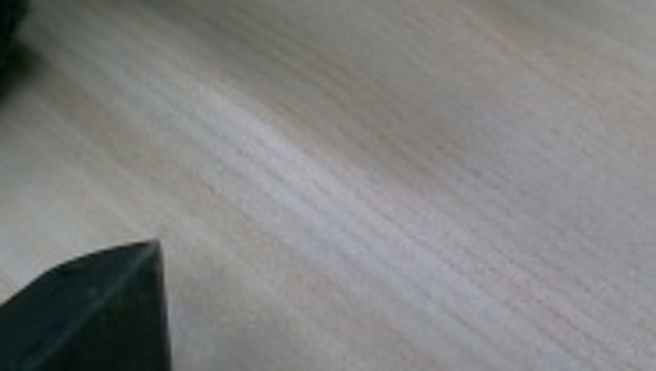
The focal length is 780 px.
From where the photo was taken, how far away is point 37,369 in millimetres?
64

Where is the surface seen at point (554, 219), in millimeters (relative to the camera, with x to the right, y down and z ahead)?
(33, 5, 109)

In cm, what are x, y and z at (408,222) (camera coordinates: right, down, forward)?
(1.2, 0.5, 11.2)

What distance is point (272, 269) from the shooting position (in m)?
0.11

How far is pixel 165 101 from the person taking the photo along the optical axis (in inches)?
5.06

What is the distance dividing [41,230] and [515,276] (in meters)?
0.07

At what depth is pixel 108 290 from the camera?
7.5 cm

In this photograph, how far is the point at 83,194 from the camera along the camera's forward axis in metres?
0.12

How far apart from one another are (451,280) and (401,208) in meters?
0.01

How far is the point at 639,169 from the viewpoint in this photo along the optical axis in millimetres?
111

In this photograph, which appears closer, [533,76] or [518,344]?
[518,344]

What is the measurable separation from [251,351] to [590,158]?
5.7cm

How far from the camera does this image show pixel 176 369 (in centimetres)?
10.6

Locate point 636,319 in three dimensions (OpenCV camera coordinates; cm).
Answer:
(4.2, 1.8, 10.0)

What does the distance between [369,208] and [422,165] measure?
11 mm

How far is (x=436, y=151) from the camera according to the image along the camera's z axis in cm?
11.7

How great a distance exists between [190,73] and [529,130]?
0.181 feet

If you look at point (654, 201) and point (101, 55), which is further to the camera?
point (101, 55)

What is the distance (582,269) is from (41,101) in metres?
0.09

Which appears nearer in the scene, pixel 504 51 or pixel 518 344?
pixel 518 344

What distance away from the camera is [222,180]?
12.0 cm
